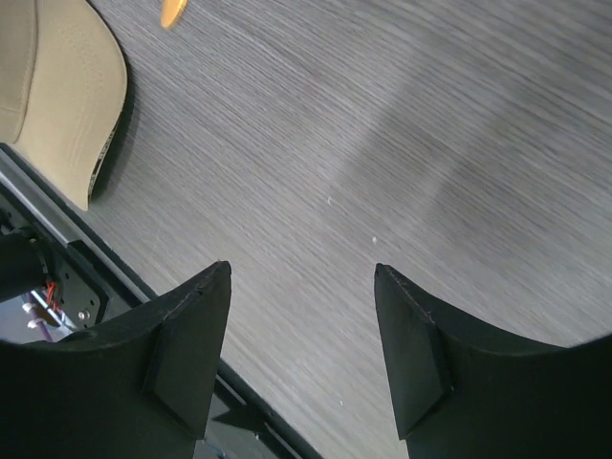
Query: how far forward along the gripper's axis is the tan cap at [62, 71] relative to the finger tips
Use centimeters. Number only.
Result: 17.4
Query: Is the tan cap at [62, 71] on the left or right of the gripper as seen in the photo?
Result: left
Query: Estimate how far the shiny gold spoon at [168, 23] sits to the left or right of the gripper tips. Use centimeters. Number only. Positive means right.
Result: -8.7
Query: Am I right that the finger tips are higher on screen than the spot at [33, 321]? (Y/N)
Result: Y.
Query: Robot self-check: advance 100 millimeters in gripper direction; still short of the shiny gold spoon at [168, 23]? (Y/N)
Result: Y.
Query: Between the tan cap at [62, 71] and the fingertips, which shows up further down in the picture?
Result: The fingertips.
